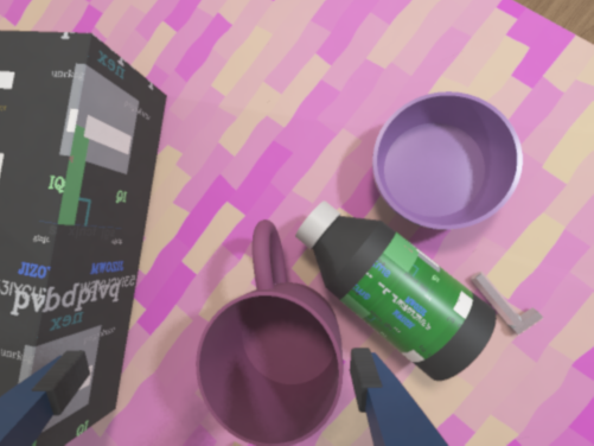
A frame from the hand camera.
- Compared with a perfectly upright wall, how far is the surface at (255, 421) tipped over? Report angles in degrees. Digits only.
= 1
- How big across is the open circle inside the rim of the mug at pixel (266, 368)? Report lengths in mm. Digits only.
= 72
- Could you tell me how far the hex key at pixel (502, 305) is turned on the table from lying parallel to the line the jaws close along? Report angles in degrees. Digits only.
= 54
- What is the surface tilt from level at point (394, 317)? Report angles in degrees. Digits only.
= 27
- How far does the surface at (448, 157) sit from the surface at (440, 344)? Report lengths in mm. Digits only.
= 122
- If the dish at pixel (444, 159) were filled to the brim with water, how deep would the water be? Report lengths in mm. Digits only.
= 26
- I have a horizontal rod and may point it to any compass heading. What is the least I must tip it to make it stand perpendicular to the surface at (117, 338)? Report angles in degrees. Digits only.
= 0
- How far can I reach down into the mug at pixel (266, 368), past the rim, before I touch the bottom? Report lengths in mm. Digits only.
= 63
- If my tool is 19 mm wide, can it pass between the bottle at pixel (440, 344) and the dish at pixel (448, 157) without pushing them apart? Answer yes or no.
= no
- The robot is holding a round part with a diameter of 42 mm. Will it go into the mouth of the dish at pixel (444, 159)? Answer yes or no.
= yes
